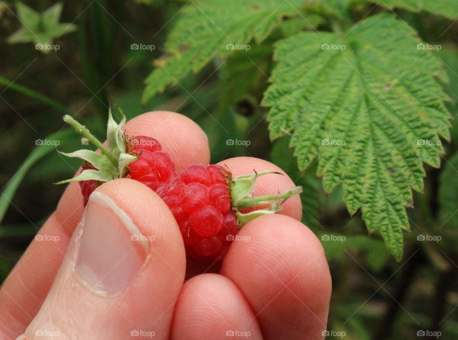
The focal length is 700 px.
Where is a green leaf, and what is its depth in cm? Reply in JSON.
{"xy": [361, 114], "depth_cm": 14.7}
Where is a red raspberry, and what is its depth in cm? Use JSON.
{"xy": [214, 207], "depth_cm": 11.9}
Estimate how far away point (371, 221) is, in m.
0.137
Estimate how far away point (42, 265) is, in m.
0.154
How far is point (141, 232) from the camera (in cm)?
11.0
